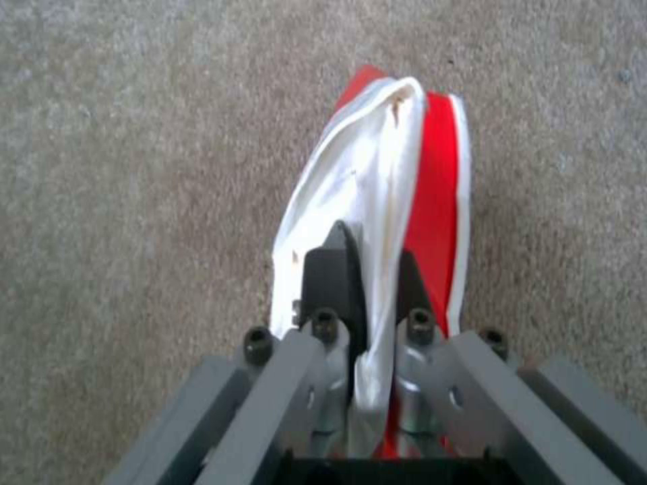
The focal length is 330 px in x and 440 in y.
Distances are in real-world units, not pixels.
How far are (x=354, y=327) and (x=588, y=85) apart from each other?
160mm

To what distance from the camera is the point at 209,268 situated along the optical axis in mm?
155

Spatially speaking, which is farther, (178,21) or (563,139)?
(178,21)

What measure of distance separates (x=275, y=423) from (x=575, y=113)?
18.0cm

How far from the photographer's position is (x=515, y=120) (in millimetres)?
163

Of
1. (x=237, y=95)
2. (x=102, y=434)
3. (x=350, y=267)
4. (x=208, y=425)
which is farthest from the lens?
(x=237, y=95)

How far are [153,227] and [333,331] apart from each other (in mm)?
114

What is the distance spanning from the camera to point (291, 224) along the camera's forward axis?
0.14 metres

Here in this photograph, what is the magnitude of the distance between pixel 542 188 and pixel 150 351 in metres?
0.19

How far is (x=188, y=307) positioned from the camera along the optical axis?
0.498ft

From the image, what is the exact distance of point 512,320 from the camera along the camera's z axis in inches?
5.62

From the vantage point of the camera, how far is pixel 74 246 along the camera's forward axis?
16.2 cm

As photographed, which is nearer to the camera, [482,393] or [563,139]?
[482,393]

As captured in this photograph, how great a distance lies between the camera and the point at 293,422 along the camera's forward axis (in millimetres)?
71

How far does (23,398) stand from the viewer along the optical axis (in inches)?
5.82

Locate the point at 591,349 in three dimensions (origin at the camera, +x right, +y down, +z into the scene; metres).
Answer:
(0.111, 0.034, 0.136)

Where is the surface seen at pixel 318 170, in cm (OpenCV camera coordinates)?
(-0.3, -2.2, 13.4)

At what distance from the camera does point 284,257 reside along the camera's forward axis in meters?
0.14

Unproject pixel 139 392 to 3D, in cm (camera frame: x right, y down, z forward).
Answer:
(-8.3, 5.0, 14.5)

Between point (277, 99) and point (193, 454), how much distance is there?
14.2 centimetres

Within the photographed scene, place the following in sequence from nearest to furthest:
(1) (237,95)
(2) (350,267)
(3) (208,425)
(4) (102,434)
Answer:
(3) (208,425), (2) (350,267), (4) (102,434), (1) (237,95)

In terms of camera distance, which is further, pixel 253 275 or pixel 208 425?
pixel 253 275

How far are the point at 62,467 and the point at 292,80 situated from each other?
0.17 metres
